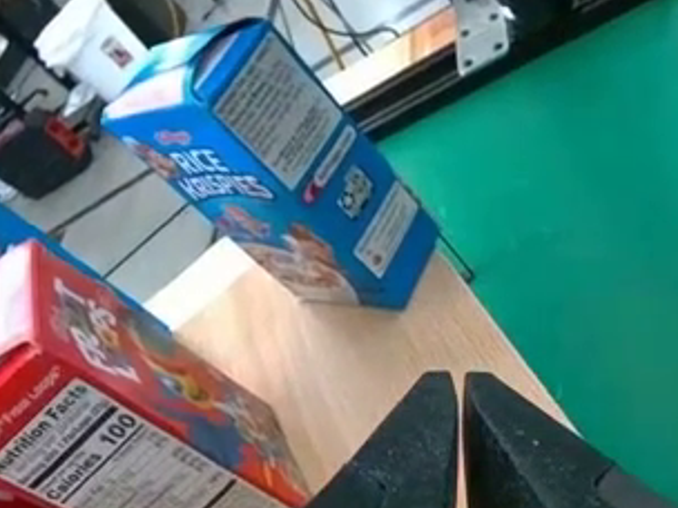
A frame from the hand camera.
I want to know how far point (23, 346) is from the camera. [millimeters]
It's roughly 193 mm from the lens.

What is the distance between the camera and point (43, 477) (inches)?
Roughly 8.1 in from the viewpoint.

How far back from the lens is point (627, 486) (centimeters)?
6.7 cm from the camera.

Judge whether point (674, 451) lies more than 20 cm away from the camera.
Yes

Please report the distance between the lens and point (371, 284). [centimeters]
Roughly 28.9 cm from the viewpoint.

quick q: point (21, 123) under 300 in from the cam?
Yes

